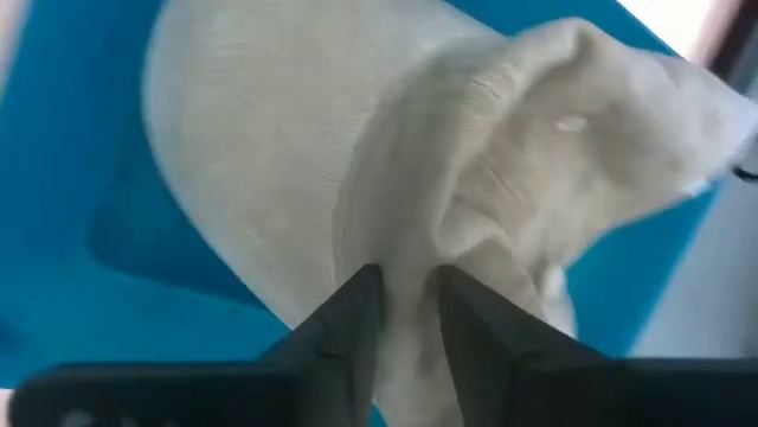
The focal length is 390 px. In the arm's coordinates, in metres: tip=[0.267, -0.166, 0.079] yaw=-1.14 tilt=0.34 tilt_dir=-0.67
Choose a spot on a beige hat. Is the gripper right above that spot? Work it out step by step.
Beige hat: pixel (409, 267)
Where the gripper would land: (415, 280)
Offset right in the image ≈ -0.004 m
Offset up in the image ≈ 0.006 m
Image right, in the arm's axes = (cos(yaw), sin(yaw)) = (cos(-1.14), sin(-1.14)) = (0.418, -0.909)
Image up, in the arm's axes = (-sin(yaw), cos(yaw)) = (0.909, 0.418)
Move = offset right * image right + offset up * image up = -0.004 * (0.418, -0.909) + 0.006 * (0.909, 0.418) = (0.004, 0.006) m
Target = tip + move = (0.267, -0.166) + (0.004, 0.006) = (0.271, -0.160) m
Length of the move = sqrt(0.004^2 + 0.006^2) = 0.007 m
Lined up (within 0.02 m)? 0.007 < 0.02, so yes
